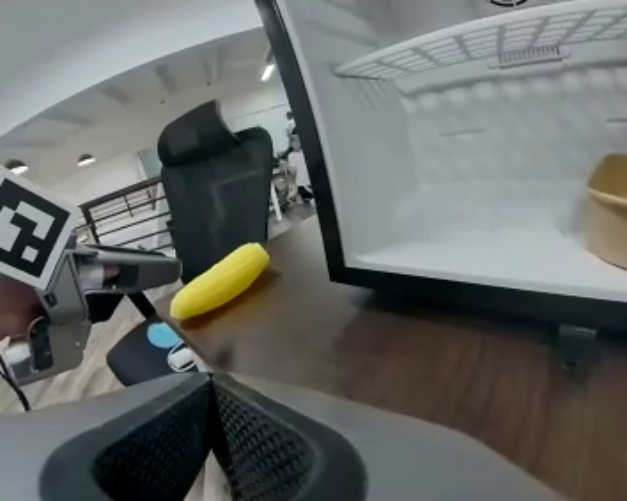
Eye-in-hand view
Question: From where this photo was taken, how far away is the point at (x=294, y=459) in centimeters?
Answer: Approximately 6.9 cm.

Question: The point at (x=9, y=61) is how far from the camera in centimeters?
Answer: Roughly 117.1 cm.

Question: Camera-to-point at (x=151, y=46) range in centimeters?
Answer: About 186.7 cm from the camera.

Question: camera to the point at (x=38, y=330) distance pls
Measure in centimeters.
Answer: Roughly 12.5 cm from the viewpoint.

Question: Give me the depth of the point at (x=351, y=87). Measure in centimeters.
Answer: Depth: 25.0 cm.

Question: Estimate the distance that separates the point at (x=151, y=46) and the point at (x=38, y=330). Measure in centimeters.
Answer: Just about 299.7 cm.

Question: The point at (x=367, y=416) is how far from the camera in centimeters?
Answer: 8.3 cm from the camera.

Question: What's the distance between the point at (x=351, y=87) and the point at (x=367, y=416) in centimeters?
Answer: 27.0 cm or so.

